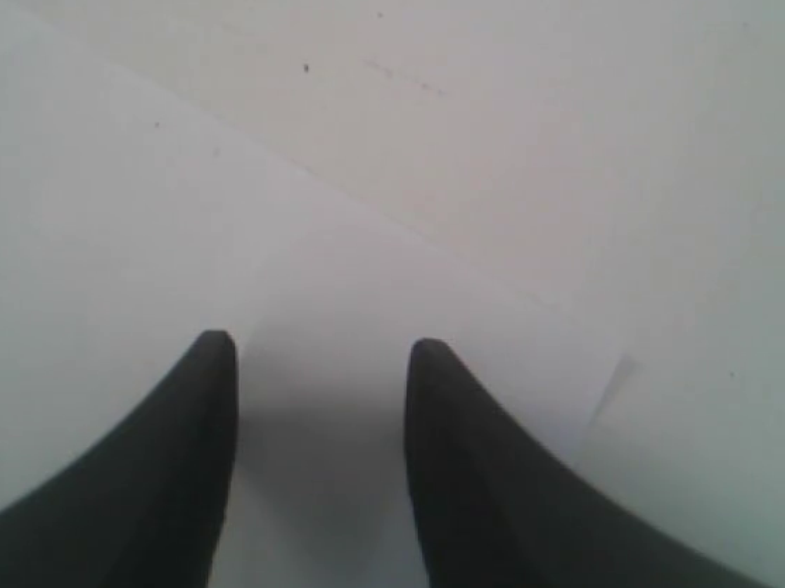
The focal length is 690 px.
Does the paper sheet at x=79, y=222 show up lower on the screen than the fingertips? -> no
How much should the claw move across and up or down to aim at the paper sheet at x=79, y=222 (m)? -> 0.052 m left, 0.024 m up
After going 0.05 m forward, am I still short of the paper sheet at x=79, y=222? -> no
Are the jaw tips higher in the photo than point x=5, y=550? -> yes
